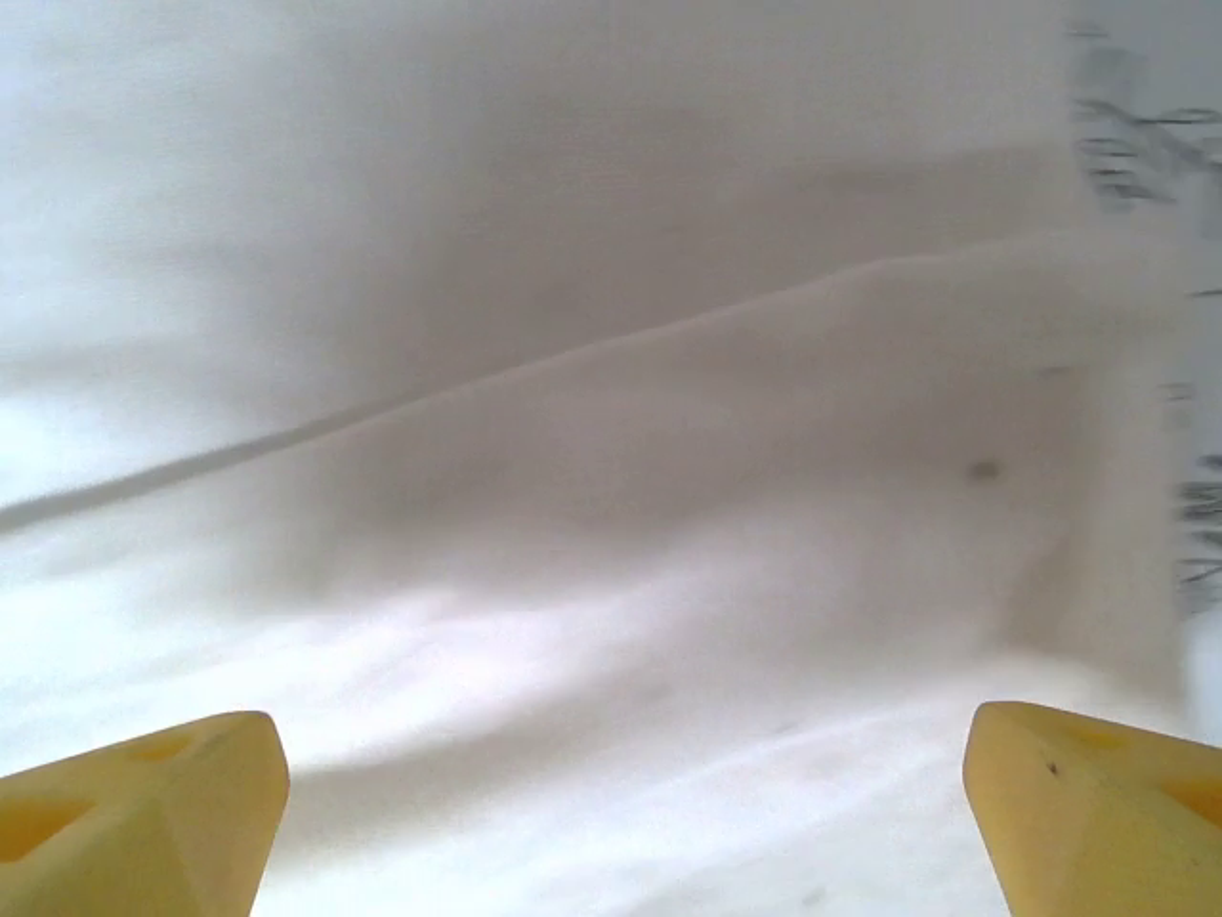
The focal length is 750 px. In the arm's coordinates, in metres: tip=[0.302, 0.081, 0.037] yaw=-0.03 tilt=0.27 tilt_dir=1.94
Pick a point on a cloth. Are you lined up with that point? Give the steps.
Cloth: at (608, 411)
Where the gripper would land: (640, 657)
Error right in the picture ~ -0.004 m
Error up in the picture ~ 0.039 m
Picture right, in the arm's axes = (cos(yaw), sin(yaw)) = (cos(-0.03), sin(-0.03)) = (1.000, -0.030)
Picture up, in the arm's axes = (-sin(yaw), cos(yaw)) = (0.030, 1.000)
Move = error right * picture right + error up * picture up = -0.004 * (1.000, -0.030) + 0.039 * (0.030, 1.000) = (-0.003, 0.039) m
Goal = tip + move = (0.302, 0.081) + (-0.003, 0.039) = (0.299, 0.120) m
Distance to move = sqrt((-0.003)**2 + 0.039**2) = 0.039 m
Lined up (within 0.02 m)? 0.039 >= 0.02, so no
